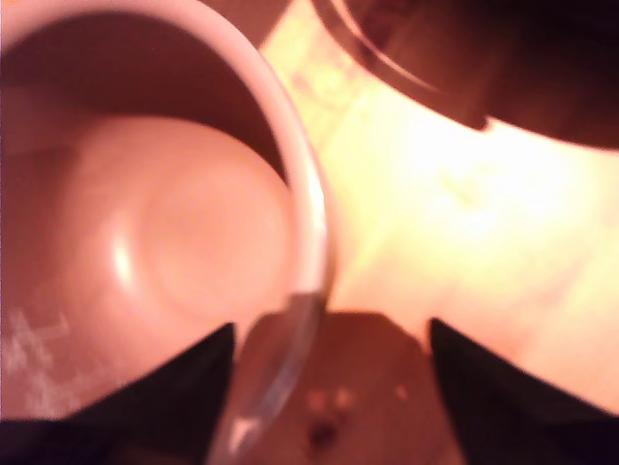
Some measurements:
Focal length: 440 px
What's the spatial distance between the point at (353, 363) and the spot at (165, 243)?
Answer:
Approx. 124 millimeters.
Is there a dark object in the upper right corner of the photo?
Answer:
Yes, a dark object with a curved edge is there.
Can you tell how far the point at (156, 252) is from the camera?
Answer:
Approx. 246 millimeters.
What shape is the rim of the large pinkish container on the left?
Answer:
The rim is rounded, like a circle or oval.
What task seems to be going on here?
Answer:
The gripper seems to be reaching for or grasping the rim of a pinkish cup-like container.
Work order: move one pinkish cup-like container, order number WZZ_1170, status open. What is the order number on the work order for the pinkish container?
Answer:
WZZ_1170
